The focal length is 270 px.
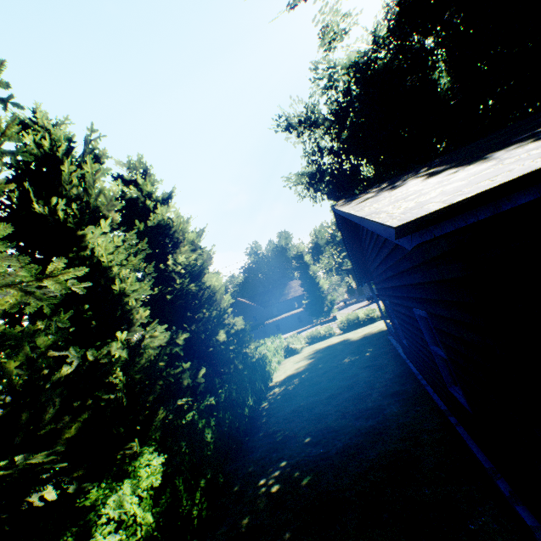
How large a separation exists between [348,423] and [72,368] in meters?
6.84

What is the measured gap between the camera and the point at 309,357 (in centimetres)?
2002

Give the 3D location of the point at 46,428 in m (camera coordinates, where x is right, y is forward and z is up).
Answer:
(-4.55, 5.53, -3.21)

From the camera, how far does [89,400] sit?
4.92 metres

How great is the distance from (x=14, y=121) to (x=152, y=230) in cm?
794

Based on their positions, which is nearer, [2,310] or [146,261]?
[2,310]

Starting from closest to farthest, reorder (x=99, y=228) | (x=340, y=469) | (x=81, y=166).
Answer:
(x=340, y=469)
(x=99, y=228)
(x=81, y=166)

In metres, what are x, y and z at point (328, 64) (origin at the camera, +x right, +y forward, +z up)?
(4.95, 23.27, 17.61)

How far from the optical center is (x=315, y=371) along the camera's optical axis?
14978 millimetres

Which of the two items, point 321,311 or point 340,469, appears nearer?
point 340,469

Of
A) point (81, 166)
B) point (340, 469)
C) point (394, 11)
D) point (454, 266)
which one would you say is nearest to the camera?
point (454, 266)

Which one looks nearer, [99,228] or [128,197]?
[99,228]

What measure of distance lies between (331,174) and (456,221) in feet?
77.5

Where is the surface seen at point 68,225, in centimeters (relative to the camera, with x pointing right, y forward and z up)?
(-552, 744, 123)

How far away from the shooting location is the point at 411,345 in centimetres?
785

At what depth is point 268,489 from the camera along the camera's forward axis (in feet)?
19.4

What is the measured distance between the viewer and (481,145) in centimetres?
433

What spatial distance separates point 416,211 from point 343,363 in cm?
1447

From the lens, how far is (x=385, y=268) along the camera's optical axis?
6.80 m

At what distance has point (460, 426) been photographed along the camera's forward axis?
5.34 meters

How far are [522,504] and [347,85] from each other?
2679 centimetres

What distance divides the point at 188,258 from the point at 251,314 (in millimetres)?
51635

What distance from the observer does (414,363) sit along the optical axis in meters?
9.21
